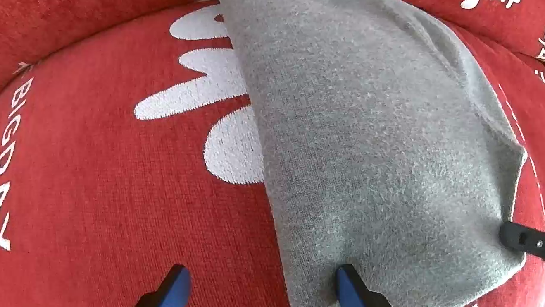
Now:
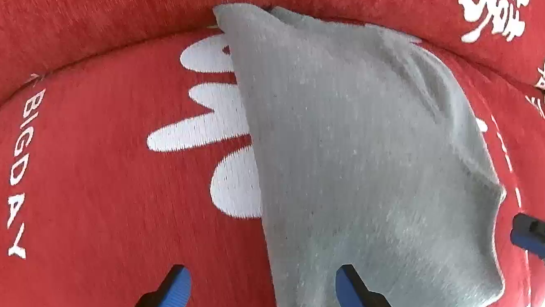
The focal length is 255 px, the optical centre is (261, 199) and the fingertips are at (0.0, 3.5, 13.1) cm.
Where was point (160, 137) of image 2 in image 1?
[149, 105]
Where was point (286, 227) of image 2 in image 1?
[294, 181]
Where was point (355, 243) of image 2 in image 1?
[378, 200]
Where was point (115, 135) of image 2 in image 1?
[101, 110]
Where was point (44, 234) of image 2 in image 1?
[28, 222]
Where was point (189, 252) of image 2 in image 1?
[182, 228]
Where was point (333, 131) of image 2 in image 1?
[341, 73]
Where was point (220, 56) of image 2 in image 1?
[213, 24]
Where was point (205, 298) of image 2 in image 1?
[203, 285]
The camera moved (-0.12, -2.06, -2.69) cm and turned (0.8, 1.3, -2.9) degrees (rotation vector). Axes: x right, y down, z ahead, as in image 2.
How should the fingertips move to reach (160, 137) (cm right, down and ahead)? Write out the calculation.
Same point in image 1: (149, 105)
Lens distortion: too large to triangulate
Estimated depth ≈ 19.6 cm
Right of the camera ≈ -8.4 cm
Down from the camera ≈ -5.1 cm
From the fingertips = (right, down, depth) − fingertips = (-8.4, -5.1, 19.6) − (0.0, 3.5, 13.1) = (-8.4, -8.6, 6.5) cm
If I closed now, would that point be between the fingertips? no
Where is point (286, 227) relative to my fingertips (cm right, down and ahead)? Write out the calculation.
Same point in image 1: (294, 181)
Lens distortion: small
Without the rotation = (294, 181) rotated by (-0.8, -1.3, 2.9) degrees = (289, 186)
Disparity in y = 186 − 227 = -41 px
Pixels from centre = 186 − 199 = -13 px
Depth = (focal length × move down − pixels from centre × move ahead) ÷ disparity = (255 × (-2.06) − (-13) × (-2.69)) ÷ (-41) = (-525.3 − 34.97) ÷ (-41) = -560.27 ÷ (-41) = 13.7 cm
Right of the camera = (x − centre x) × depth ÷ focal length = (286 − 261) × 13.7 ÷ 255 = 1.3 cm
Down from the camera = (y − centre y) × depth ÷ focal length = (227 − 199) × 13.7 ÷ 255 = 1.5 cm
From the fingertips = (right, down, depth) − fingertips = (1.3, 1.5, 13.7) − (0.0, 3.5, 13.1) = (1.3, -2.0, 0.6) cm
If I closed now, would that point be between the fingertips? maybe
